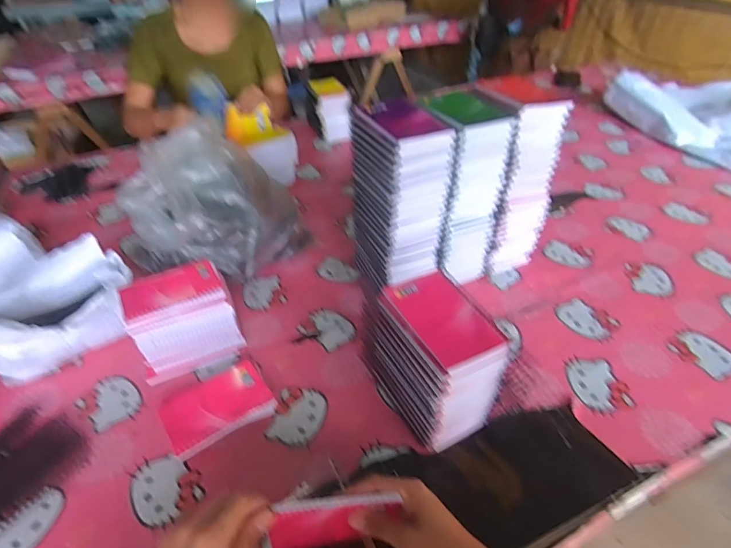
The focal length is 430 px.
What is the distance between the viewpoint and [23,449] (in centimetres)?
51.0

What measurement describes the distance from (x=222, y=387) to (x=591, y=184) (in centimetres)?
94.0

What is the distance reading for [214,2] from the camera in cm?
120.3

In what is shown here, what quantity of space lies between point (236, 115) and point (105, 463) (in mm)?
879

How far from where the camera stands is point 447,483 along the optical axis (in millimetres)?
506

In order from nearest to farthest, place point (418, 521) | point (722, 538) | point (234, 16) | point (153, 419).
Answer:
1. point (418, 521)
2. point (153, 419)
3. point (234, 16)
4. point (722, 538)

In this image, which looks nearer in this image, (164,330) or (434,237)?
(164,330)

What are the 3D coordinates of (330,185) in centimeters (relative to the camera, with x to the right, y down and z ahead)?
(-8.8, -21.6, 104.2)

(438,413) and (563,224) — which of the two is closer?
(438,413)

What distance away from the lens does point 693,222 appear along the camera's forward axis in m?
0.962

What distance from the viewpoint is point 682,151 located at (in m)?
1.174

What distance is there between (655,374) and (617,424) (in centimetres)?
11.5

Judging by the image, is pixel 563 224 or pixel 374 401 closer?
pixel 374 401

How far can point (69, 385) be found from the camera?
58.9 centimetres

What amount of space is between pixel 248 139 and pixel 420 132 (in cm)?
69.2

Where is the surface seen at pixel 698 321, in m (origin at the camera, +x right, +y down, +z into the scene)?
(0.523, 0.075, 0.714)

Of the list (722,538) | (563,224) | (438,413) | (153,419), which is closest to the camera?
(438,413)

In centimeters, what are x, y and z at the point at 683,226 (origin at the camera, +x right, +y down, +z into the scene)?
(65.8, -9.9, 93.8)

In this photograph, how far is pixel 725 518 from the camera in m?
1.404

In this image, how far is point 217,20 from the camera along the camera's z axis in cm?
122.9

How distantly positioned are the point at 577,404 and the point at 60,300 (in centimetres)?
77.9

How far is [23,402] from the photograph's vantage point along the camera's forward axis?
0.566 metres

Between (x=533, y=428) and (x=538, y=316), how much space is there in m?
0.204
